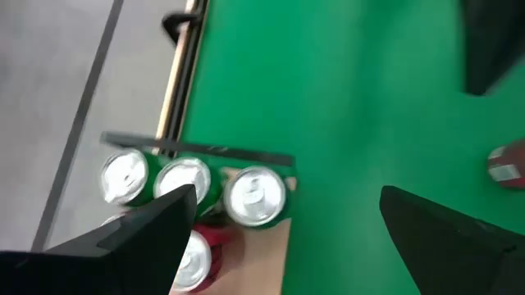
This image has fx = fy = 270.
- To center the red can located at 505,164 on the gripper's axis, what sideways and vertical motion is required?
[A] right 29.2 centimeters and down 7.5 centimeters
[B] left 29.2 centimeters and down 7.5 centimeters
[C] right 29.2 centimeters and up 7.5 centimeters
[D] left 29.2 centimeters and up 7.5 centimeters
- A
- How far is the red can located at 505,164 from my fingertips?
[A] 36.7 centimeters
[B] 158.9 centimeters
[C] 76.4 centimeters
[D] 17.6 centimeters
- A
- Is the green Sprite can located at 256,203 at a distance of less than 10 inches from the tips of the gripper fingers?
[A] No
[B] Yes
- B
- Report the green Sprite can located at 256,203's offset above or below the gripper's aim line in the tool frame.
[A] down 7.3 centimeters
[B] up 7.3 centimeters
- A
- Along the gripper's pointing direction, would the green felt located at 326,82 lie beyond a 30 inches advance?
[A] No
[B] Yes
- A
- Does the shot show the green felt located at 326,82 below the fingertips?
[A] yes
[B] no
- B
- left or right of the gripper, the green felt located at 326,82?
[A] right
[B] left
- A
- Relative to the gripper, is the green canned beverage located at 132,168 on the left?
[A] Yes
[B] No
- A
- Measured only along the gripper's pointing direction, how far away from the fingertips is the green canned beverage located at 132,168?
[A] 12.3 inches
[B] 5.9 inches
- B
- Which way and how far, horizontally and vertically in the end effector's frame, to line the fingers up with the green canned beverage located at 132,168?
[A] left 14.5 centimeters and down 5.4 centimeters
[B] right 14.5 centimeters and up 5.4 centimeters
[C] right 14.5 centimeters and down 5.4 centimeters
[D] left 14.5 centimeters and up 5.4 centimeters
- A
